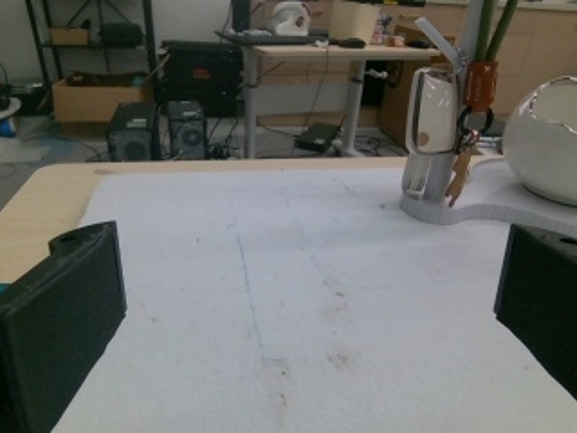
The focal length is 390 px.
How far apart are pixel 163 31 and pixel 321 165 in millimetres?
2753

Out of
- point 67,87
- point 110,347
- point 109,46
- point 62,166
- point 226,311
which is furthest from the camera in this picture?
point 109,46

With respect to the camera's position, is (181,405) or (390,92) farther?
(390,92)

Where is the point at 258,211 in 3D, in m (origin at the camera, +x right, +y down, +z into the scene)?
(-0.028, -0.004, 0.359)

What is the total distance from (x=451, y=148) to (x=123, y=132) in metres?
1.354

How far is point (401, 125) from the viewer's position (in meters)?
2.500

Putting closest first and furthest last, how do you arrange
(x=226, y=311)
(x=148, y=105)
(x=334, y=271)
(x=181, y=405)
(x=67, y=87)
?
1. (x=181, y=405)
2. (x=226, y=311)
3. (x=334, y=271)
4. (x=148, y=105)
5. (x=67, y=87)

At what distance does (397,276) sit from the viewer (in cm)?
28.9

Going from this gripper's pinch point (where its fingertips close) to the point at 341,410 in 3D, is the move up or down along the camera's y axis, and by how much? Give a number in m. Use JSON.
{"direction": "down", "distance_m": 0.087}

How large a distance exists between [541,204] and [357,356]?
0.270 metres

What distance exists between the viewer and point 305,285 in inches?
10.74

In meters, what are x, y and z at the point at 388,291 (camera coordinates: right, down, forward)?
(0.069, 0.052, 0.274)

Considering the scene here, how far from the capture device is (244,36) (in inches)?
61.77

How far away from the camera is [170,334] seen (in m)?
0.225

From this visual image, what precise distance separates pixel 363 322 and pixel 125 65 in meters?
3.036

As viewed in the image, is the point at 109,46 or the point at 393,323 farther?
the point at 109,46

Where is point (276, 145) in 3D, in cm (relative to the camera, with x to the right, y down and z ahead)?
(-7.5, -43.6, 239.9)

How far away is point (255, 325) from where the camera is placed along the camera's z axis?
237 mm

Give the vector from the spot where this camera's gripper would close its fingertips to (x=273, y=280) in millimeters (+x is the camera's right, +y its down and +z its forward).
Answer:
(-15, 38, 161)

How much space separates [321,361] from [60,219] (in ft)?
0.930

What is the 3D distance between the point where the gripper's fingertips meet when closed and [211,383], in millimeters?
124

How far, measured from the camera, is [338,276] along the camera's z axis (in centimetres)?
28.3

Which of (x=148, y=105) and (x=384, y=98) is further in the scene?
(x=384, y=98)

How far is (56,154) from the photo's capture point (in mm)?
2105

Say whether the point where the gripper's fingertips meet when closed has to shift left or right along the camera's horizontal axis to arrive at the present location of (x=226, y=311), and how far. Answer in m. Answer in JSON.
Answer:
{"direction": "left", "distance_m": 0.044}

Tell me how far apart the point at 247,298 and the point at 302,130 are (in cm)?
250.8

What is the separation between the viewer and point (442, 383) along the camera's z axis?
21.1cm
